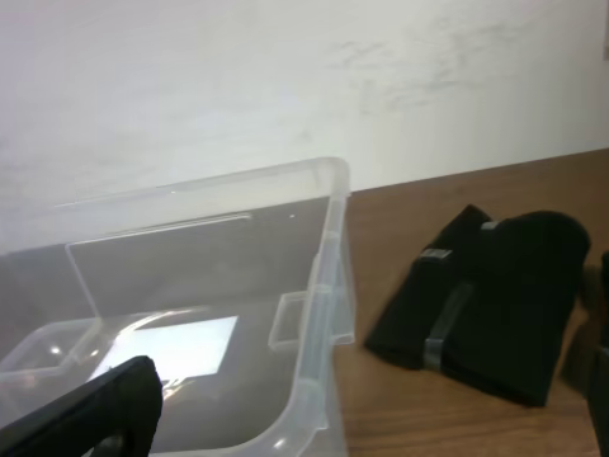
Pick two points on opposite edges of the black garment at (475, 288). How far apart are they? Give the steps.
True size ~ 12.6 cm
Endpoints: (411, 269), (568, 316)
Size in pixels = sqrt((568 - 411)**2 + (316 - 269)**2) = 164 px
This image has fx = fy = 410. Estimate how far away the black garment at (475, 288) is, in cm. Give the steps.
Depth = focal length * true size / size in pixels = 410 * 12.6 / 164 = 31.5 cm
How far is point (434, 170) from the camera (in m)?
0.619
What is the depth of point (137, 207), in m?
0.377
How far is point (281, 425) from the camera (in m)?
0.131
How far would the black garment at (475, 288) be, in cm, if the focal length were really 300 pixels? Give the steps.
Depth = focal length * true size / size in pixels = 300 * 12.6 / 164 = 23.0 cm
